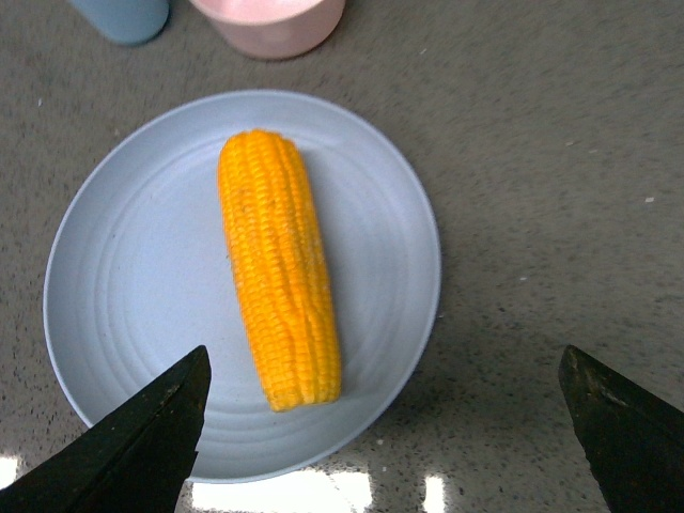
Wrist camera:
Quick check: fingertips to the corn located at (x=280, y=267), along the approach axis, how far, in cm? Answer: 10.2 centimetres
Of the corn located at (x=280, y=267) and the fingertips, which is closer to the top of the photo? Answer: the corn located at (x=280, y=267)
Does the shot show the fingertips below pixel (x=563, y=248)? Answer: yes
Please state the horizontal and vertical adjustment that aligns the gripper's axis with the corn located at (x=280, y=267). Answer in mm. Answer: left 38 millimetres / down 36 millimetres
